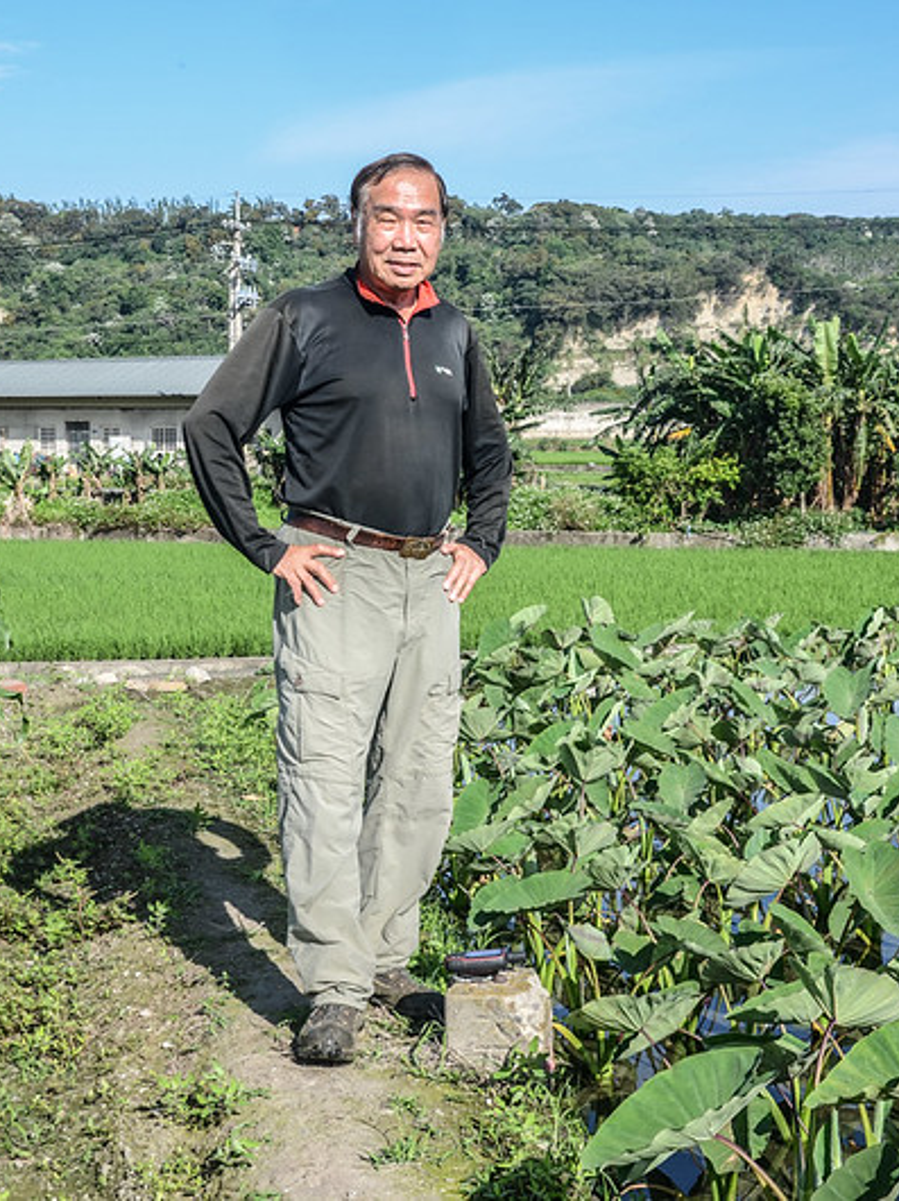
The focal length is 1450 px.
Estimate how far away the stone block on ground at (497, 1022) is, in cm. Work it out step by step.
Edges: (443, 1021), (551, 1021)
Real span ≈ 25.3 cm
Span in pixels = 551 − 443 = 108 px
Depth = focal length × real span ÷ span in pixels = 1450 × 25.3 ÷ 108 = 339.7 cm
